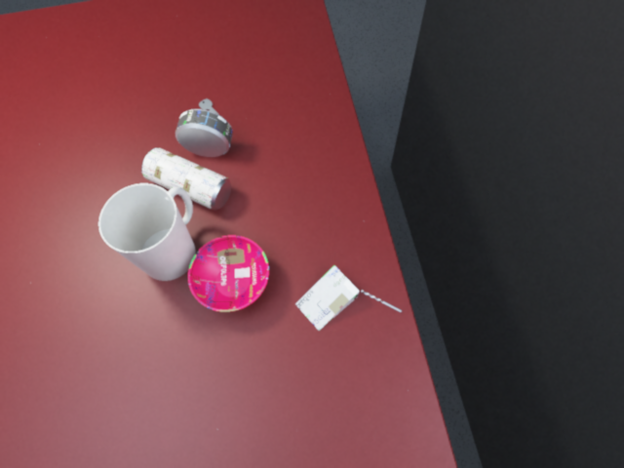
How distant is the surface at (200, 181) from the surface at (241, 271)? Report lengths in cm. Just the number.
14.6

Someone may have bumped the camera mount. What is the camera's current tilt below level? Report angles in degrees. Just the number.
65

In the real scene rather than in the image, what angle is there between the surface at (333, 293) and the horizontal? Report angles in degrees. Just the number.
19

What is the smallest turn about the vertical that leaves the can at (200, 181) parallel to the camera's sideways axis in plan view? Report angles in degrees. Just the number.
27

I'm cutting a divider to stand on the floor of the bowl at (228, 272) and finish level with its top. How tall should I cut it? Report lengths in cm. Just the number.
3.6

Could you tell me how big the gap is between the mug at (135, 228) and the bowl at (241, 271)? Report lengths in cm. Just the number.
1.1

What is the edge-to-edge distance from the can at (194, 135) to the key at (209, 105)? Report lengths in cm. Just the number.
4.7

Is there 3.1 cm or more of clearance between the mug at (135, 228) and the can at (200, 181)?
No.

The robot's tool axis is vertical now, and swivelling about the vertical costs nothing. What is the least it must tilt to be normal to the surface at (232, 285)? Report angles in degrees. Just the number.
0

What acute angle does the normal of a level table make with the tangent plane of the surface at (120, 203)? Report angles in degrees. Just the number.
3

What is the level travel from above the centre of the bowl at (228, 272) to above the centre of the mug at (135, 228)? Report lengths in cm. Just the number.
11.0

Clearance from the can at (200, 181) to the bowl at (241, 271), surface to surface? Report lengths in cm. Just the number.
5.8

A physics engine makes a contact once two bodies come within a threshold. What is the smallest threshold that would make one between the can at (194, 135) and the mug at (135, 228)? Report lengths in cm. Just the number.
10.8

